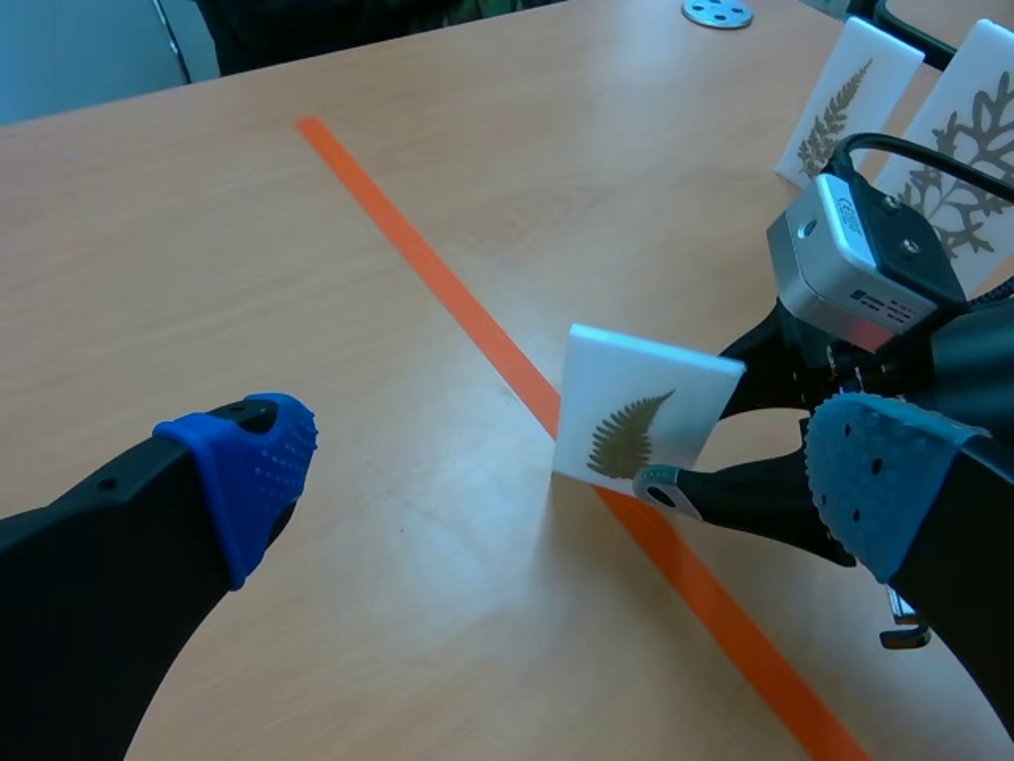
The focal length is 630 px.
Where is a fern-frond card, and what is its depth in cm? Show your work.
Pixel: (642, 403)
Edge pixels: (561, 399), (709, 433)
Apparent span = sqrt((709 - 561)^2 + (433 - 399)^2) = 152 px
Real span ≈ 6.0 cm
Depth = focal length * real span / apparent span = 630 * 6.0 / 152 = 24.9 cm
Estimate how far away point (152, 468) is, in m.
0.078
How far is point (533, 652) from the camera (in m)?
0.260
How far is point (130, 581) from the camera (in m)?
0.073
